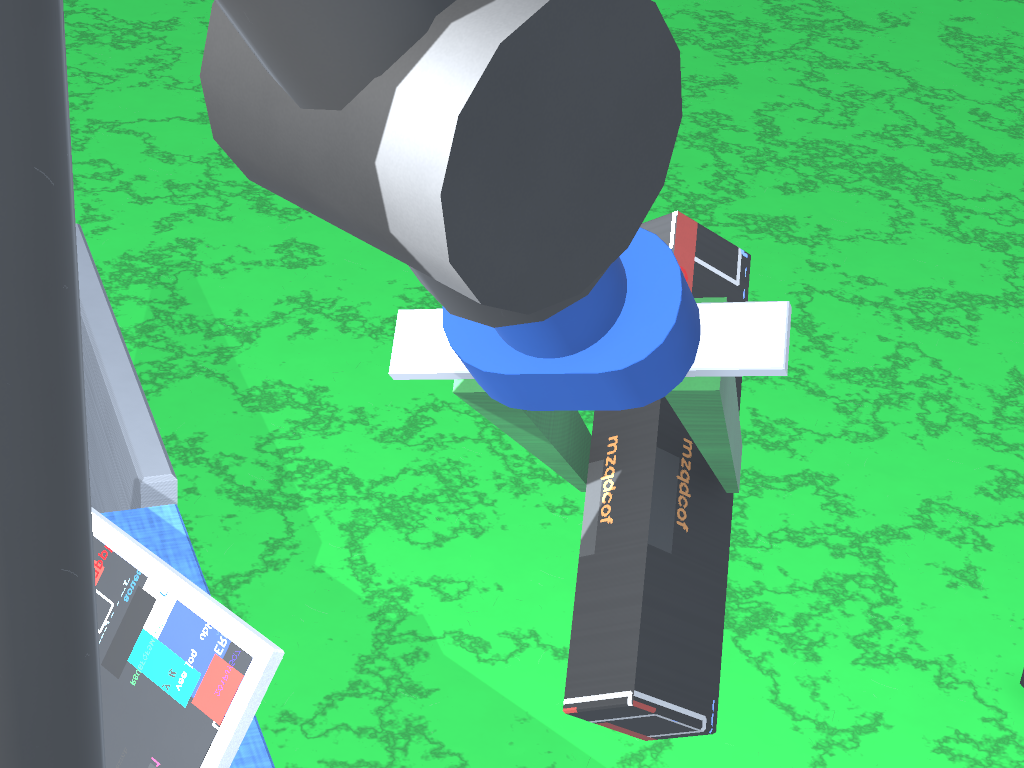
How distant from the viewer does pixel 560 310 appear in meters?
0.525

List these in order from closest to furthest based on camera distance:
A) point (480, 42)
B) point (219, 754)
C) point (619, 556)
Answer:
point (480, 42) → point (619, 556) → point (219, 754)

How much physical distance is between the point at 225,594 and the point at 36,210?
77.42 inches

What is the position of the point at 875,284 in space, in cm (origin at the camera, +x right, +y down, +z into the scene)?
(63.2, -17.3, 328.1)

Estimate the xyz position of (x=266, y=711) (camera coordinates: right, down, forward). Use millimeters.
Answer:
(-281, 375, 2157)

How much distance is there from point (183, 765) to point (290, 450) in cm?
179.1

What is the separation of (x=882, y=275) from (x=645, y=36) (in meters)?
2.928

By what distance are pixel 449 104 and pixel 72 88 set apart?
11.538 ft

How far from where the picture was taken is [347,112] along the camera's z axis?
44.4 cm

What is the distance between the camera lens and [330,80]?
43.9 centimetres

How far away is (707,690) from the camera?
2.217 feet

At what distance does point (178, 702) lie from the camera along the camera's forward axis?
88.1 centimetres

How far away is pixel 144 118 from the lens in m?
3.680

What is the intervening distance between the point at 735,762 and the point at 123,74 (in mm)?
2293

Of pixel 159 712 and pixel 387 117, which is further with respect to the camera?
pixel 159 712

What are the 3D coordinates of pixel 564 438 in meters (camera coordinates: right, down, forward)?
(0.019, 0.020, 0.677)

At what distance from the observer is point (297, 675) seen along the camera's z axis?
2.218 meters

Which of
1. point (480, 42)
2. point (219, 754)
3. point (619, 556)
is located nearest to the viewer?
point (480, 42)

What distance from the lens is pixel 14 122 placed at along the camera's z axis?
15.94 inches

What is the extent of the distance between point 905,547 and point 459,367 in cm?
203.5

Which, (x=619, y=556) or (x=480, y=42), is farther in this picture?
(x=619, y=556)

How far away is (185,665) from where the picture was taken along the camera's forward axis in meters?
0.883

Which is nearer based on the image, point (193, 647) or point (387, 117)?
point (387, 117)
